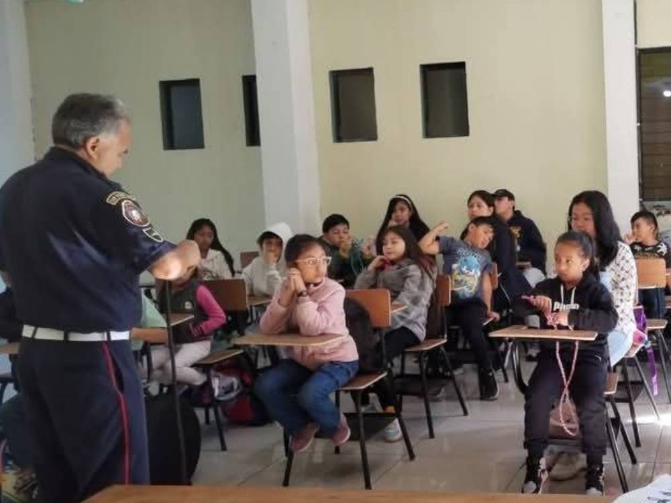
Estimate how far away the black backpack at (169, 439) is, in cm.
369.5
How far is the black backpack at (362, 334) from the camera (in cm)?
446.1
